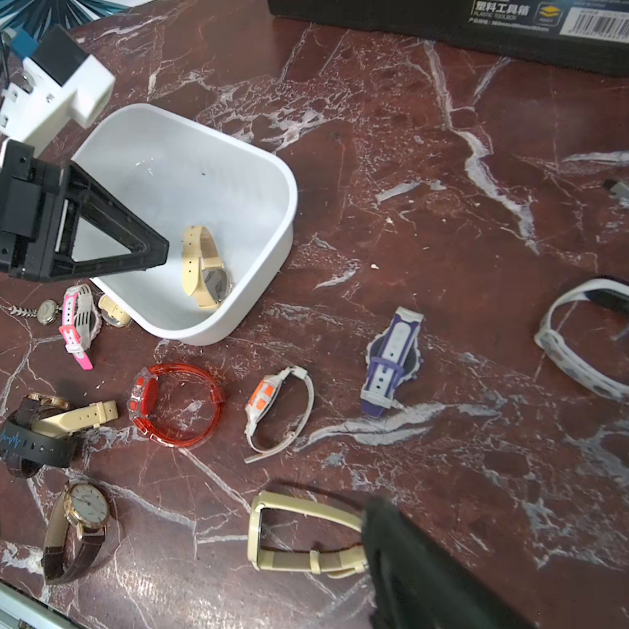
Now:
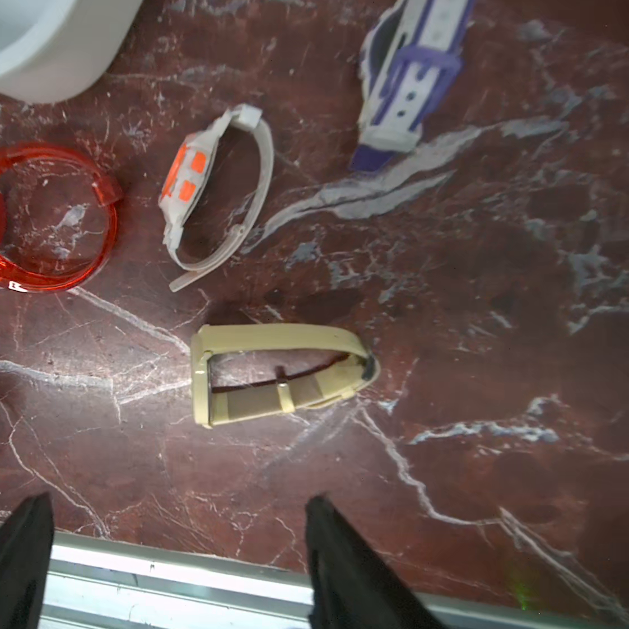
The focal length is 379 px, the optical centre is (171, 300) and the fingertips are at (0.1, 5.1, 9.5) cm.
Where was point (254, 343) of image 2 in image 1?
[291, 506]
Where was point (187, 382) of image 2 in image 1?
[247, 537]
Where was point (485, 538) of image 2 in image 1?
out of view
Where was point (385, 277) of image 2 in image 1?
[390, 489]
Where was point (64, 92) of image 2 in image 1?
[205, 342]
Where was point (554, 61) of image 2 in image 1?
[484, 375]
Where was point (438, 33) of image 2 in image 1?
[392, 353]
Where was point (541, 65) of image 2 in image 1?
[477, 376]
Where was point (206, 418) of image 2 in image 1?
[255, 557]
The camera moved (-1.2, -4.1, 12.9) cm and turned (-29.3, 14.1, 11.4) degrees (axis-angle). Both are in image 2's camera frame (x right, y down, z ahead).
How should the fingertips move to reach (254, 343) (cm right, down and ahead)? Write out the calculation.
Match in image 1: (291, 506)
Lens distortion: small, but non-square pixels can throw off triangulation
Depth ≈ 15.3 cm
Right of the camera = (x - centre x) · depth / focal length = (254 - 171) · 15.3 / 379 = 3.4 cm
Down from the camera = (y - centre y) · depth / focal length = (343 - 300) · 15.3 / 379 = 1.7 cm
Offset = (right, down, depth) - fingertips = (3.4, 1.7, 15.3) - (0.1, 5.1, 9.5) = (3.3, -3.4, 5.8) cm
Between the fingers? no
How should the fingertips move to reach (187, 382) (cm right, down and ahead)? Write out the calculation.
Match in image 1: (247, 537)
Lens distortion: small, but non-square pixels can throw off triangulation
Depth ≈ 19.2 cm
Right of the camera ≈ 0.8 cm
Down from the camera ≈ 3.9 cm
Offset = (right, down, depth) - fingertips = (0.8, 3.9, 19.2) - (0.1, 5.1, 9.5) = (0.7, -1.2, 9.7) cm
Between the fingers? no
